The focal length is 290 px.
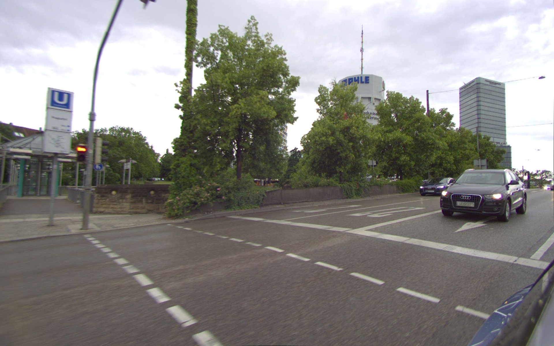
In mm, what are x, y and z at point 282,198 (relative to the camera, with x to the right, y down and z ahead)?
(461, 1476, 15257)

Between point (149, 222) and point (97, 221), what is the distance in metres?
2.23

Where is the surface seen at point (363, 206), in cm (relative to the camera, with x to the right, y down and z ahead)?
(439, 171, 1386)

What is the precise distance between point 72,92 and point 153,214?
21.4ft

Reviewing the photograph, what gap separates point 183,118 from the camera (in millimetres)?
13506

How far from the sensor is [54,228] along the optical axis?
32.1ft

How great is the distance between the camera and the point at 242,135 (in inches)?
573

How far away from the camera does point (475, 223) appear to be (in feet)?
26.7

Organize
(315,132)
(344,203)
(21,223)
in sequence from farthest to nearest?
(315,132)
(344,203)
(21,223)

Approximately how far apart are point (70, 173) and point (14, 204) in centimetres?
5631

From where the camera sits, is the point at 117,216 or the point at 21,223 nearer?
the point at 21,223

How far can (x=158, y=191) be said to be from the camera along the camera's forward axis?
15630 mm

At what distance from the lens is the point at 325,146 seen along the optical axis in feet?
59.0

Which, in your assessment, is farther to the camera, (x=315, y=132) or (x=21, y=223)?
(x=315, y=132)

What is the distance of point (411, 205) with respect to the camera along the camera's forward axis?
13.3 meters

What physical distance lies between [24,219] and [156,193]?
5498 mm

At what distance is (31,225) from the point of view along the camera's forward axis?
1052cm

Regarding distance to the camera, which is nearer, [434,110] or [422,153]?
[422,153]

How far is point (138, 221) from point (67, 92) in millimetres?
5220

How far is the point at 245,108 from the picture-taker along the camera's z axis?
39.9ft

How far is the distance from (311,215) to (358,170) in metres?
14.0

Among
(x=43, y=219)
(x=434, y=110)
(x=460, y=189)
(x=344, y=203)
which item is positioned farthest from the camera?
(x=434, y=110)

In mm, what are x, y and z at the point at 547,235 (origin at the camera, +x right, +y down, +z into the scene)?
(6402, 1474, 6684)
